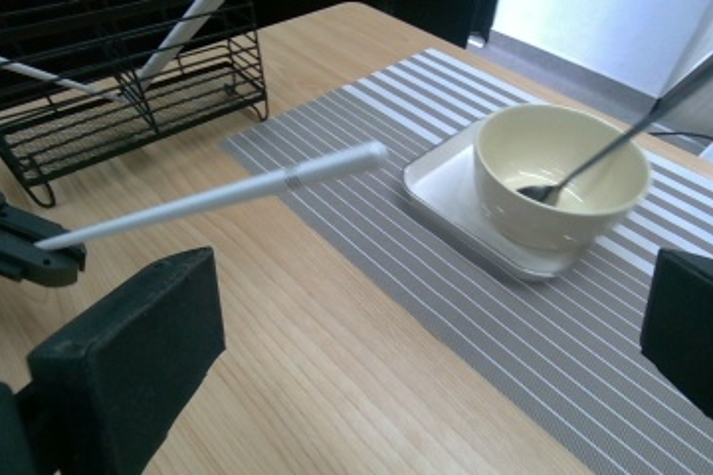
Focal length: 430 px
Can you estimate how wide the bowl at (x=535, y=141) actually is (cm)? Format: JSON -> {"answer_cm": 11.6}
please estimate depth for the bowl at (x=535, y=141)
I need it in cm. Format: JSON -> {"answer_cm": 34.4}
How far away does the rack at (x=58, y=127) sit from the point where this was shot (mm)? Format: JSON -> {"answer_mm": 401}
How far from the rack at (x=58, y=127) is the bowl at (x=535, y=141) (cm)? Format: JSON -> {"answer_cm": 43.2}
